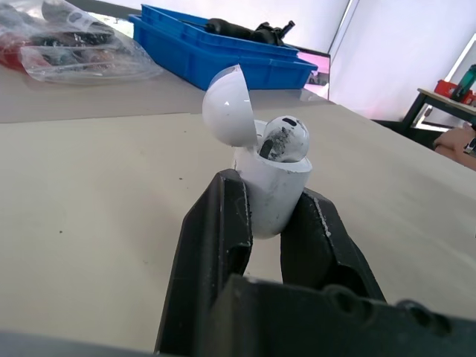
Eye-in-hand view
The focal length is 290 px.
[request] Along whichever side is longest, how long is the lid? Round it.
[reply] Approximately 2 centimetres.
